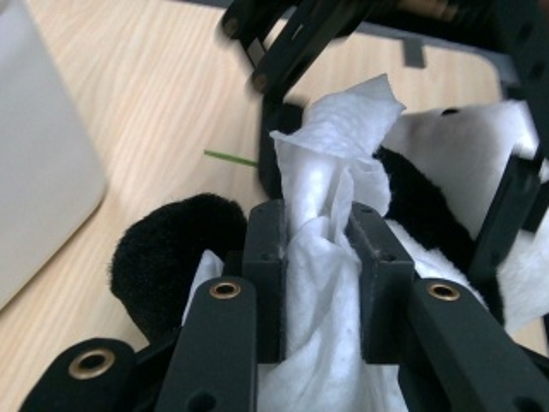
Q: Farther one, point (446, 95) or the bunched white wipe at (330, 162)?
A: point (446, 95)
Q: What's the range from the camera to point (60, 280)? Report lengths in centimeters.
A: roughly 23.3 centimeters
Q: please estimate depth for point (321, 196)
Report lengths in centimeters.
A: roughly 9.2 centimeters
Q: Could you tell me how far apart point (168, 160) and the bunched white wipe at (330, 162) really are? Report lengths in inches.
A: roughly 8.5 inches
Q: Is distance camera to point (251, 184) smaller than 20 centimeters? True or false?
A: false
